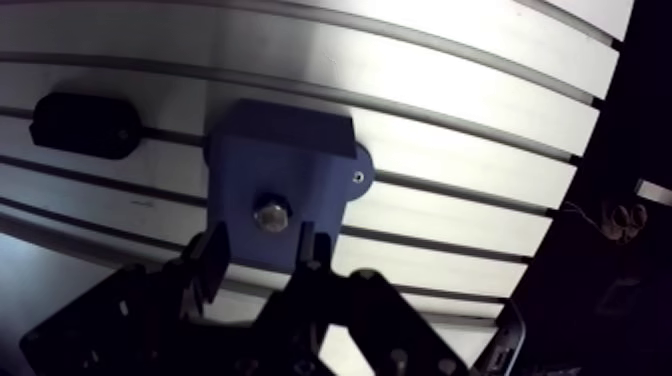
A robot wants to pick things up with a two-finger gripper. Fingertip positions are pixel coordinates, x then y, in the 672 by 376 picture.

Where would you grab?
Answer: [[80, 67], [83, 173]]

